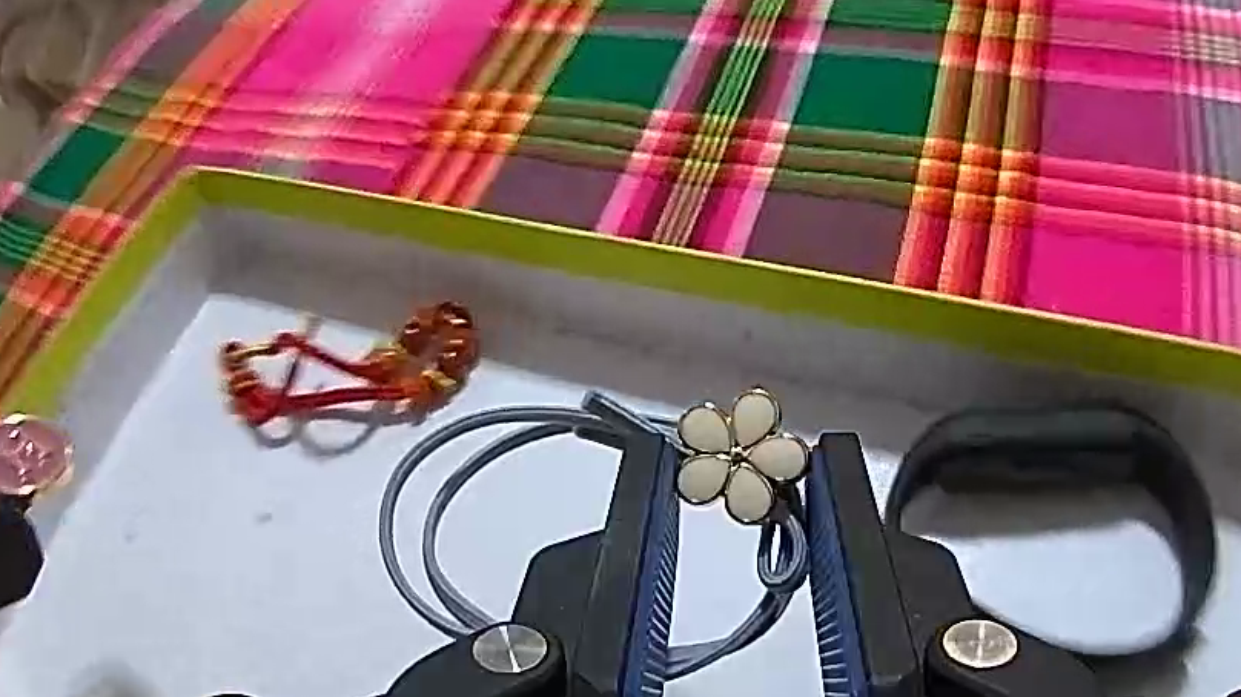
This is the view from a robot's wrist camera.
**depth from camera for the white flower at x=734, y=456
Roughly is fine.**
12 cm

